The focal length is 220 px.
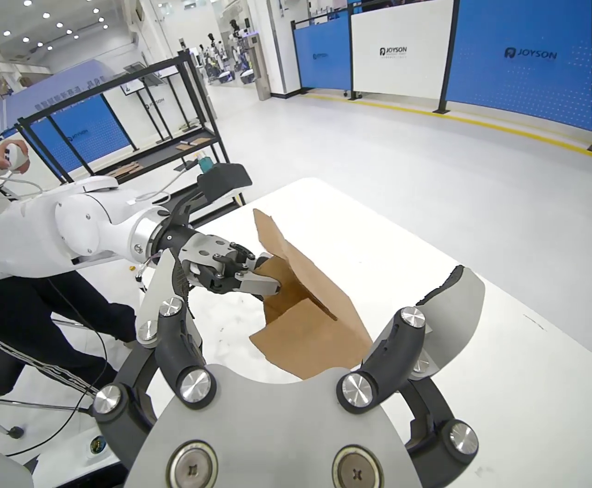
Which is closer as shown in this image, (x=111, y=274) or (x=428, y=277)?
(x=428, y=277)

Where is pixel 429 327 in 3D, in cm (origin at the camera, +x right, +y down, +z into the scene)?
(5.1, 3.3, 7.7)

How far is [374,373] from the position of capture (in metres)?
0.063

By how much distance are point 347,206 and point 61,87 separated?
4.307 m

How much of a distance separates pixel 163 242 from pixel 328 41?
385.3cm

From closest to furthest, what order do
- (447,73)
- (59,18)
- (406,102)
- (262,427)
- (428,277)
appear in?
1. (262,427)
2. (428,277)
3. (447,73)
4. (406,102)
5. (59,18)

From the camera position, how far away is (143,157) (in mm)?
1295

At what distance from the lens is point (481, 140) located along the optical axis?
1.750 meters

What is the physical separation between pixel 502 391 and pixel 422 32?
2.974 m

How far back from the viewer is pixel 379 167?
1816 mm

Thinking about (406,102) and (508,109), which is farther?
(406,102)

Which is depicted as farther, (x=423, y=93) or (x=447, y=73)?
(x=423, y=93)

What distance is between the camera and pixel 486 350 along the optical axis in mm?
291

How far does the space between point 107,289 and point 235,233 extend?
1396 mm

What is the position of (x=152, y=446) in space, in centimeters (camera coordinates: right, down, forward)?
(-3.1, 4.9, 4.8)

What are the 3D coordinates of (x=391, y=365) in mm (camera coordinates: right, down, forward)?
(30, 38, 63)

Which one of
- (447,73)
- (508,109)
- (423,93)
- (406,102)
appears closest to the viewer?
(508,109)

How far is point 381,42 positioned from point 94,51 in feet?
15.382

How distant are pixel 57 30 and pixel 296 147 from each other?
4.602 meters

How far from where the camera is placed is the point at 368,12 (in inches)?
91.65

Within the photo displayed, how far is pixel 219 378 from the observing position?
0.202ft

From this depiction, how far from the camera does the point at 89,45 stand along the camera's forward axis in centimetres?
350.7

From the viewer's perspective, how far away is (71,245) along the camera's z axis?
269 mm
